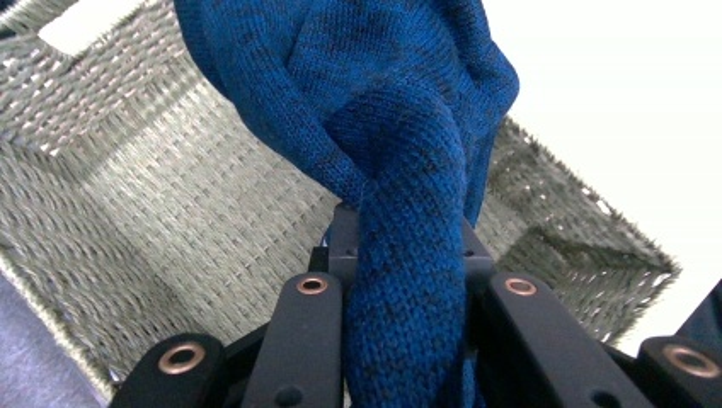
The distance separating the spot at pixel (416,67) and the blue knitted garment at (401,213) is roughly 5.1cm.
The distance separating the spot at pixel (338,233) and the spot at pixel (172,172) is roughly 28.0cm.
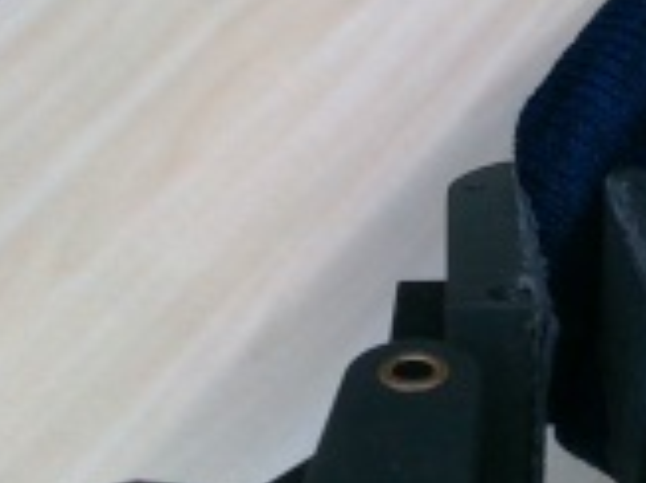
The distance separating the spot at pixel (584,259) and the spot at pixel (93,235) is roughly 22.0cm.
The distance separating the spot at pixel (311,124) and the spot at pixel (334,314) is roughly 6.7cm.
